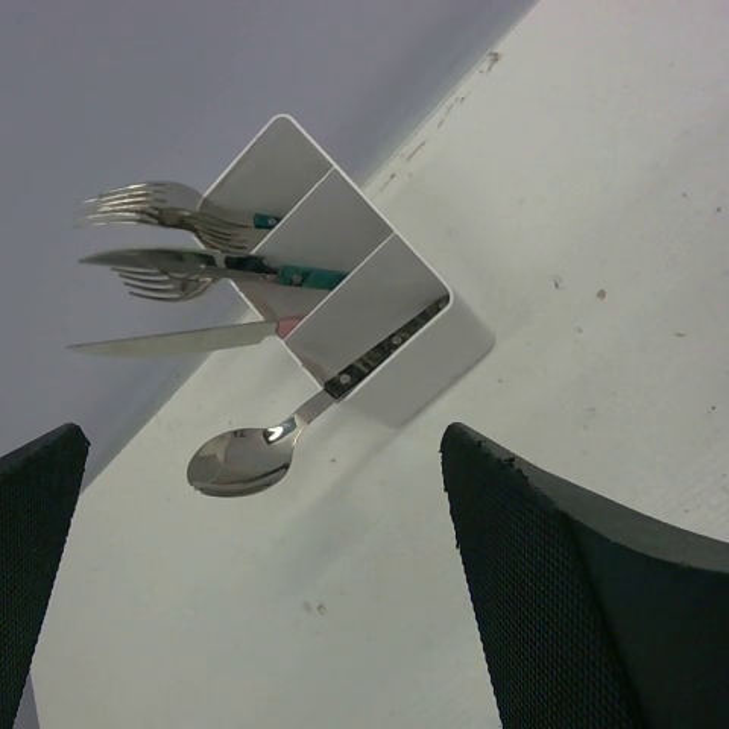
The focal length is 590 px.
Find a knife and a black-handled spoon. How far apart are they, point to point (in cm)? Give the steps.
Knife: pixel (173, 342), depth ≈ 33.1 cm
Black-handled spoon: pixel (243, 457), depth ≈ 30.2 cm
Gap in the image plane ≈ 7.3 cm
Depth gap = 33.1 - 30.2 = 2.9 cm
Total distance = √(gap in the image plane² + depth gap²) = √(7.3² + 2.9²) = 7.9 cm
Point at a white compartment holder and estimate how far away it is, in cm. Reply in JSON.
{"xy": [398, 312], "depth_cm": 38.3}
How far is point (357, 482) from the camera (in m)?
0.403
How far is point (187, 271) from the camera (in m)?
0.360
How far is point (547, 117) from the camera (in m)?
0.401
